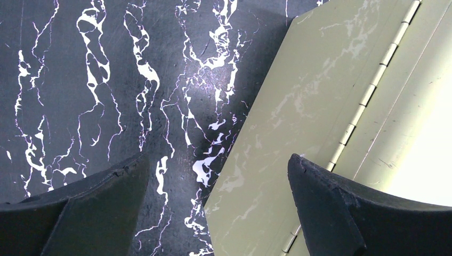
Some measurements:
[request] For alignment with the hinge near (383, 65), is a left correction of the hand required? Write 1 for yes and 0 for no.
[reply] 0
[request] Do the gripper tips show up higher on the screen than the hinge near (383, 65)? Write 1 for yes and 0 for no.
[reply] 0
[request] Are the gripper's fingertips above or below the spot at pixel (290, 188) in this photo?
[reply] above
